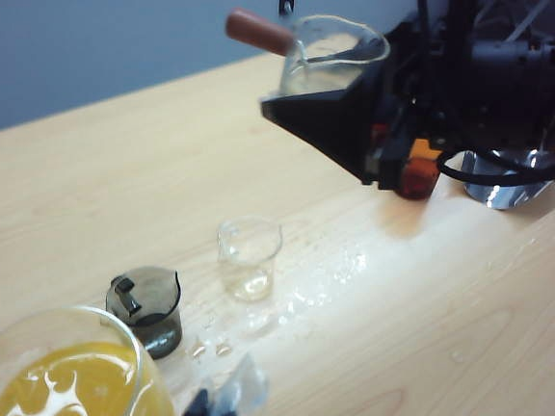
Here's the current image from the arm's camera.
<question>How much distance separates the camera from the reddish-brown stub handle?</question>
<answer>27.8 centimetres</answer>
<question>Can u tell how long the reddish-brown stub handle is</question>
<answer>4.6 centimetres</answer>
